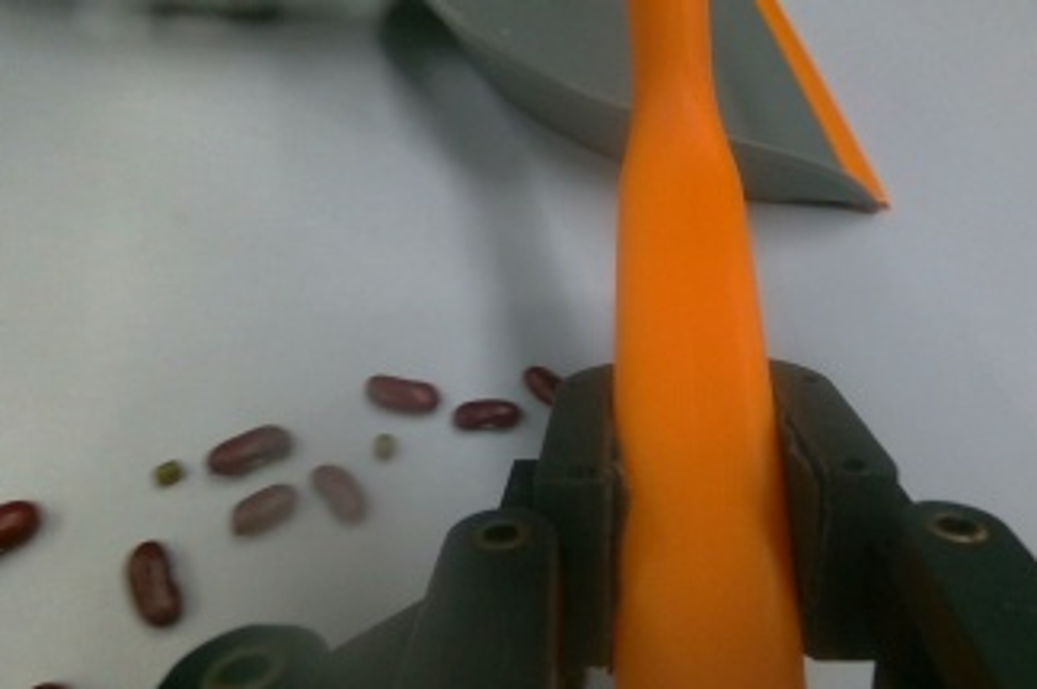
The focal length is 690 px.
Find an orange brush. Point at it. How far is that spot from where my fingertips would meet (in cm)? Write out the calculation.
Where the fingertips would meet: at (681, 434), depth ~ 11.2 cm
Orange brush: at (687, 320), depth ~ 8.9 cm
Ahead = object depth - fingertip depth = 8.9 - 11.2 = -2.3 cm
Right of the fingertips ~ -0.1 cm
Down from the fingertips ~ -1.6 cm
Straight-line distance = sqrt(ahead**2 + right**2 + down**2) = sqrt((-2.3)**2 + (-0.1)**2 + (-1.6)**2) = 2.8 cm
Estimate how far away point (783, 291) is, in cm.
19.7
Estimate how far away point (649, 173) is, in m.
0.099
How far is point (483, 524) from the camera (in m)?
0.072
